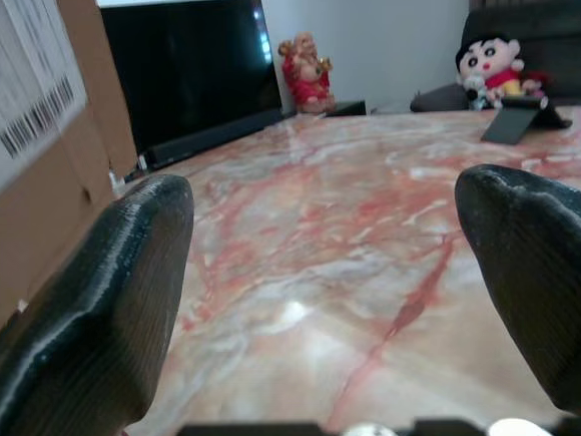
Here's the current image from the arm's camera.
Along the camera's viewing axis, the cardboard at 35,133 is 7.7 inches out.
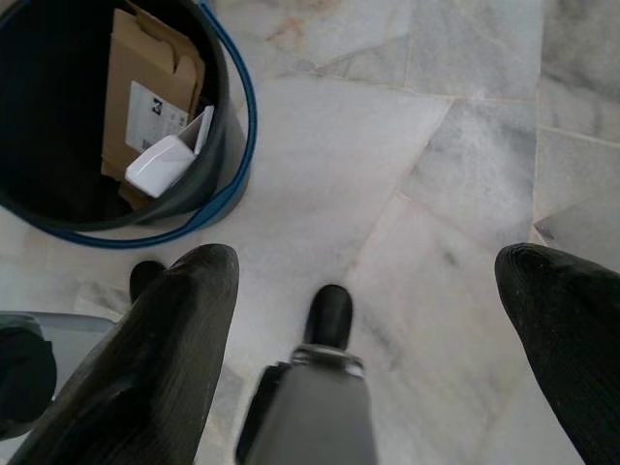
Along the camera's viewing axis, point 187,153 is 15.1 inches out.
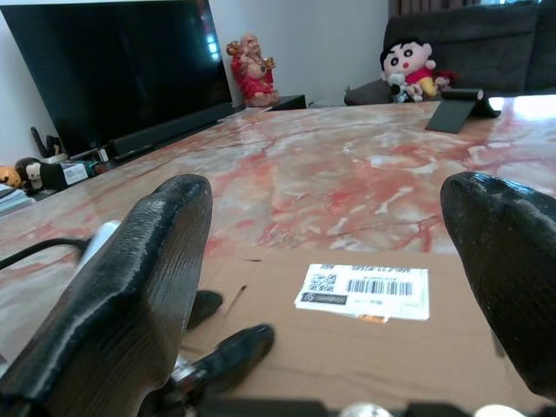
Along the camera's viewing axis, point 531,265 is 2.6 inches out.
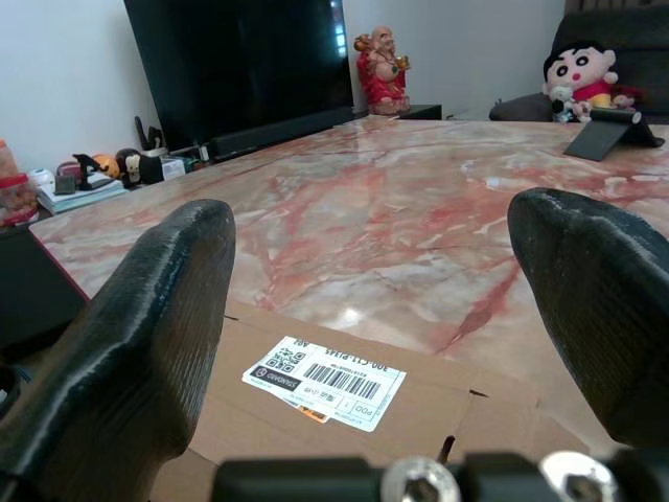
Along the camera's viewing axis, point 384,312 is 12.8 inches out.
